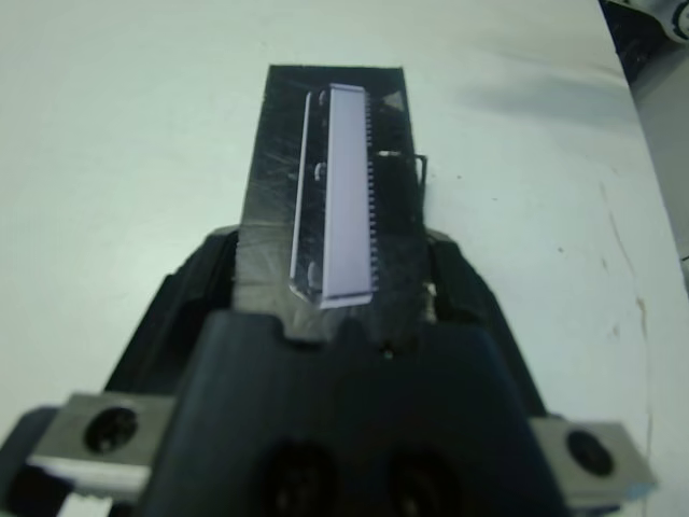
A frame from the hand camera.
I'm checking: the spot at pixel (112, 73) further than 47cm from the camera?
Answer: no
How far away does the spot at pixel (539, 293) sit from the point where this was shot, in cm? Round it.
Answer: roughly 21cm
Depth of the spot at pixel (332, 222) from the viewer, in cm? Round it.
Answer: roughly 9cm
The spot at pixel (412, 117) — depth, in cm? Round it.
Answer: roughly 28cm
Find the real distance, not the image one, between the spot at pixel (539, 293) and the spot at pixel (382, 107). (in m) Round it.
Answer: roughly 0.18m
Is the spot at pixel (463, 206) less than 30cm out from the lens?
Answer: yes
